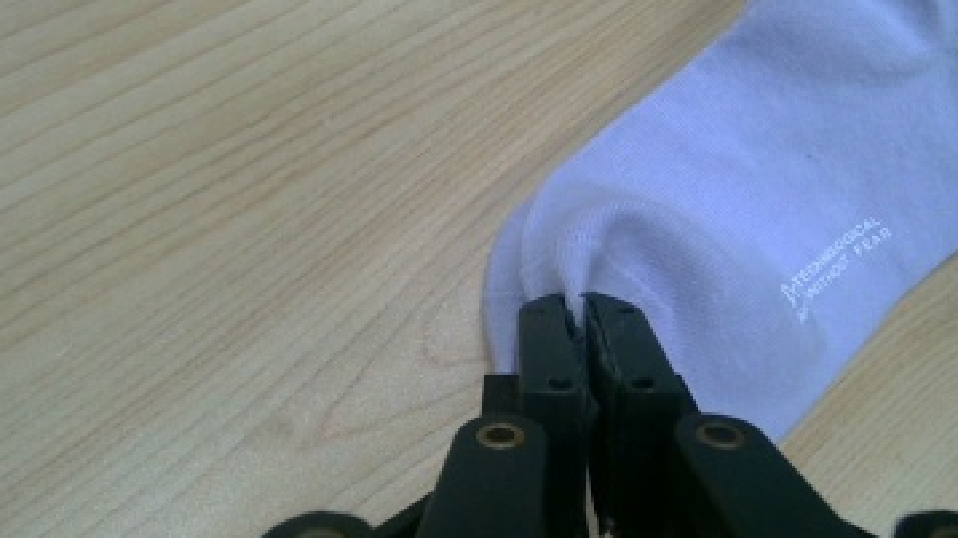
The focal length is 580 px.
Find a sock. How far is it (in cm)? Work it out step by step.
Pixel: (863, 127)
Endpoints: (680, 72), (899, 295)
Size in pixels = sqrt((899 - 680)^2 + (295 - 72)^2) = 313 px
True size ≈ 8.4 cm
Depth = focal length * true size / size in pixels = 580 * 8.4 / 313 = 15.6 cm
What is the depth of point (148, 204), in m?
0.14
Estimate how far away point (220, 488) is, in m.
0.12
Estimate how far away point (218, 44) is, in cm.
15.4
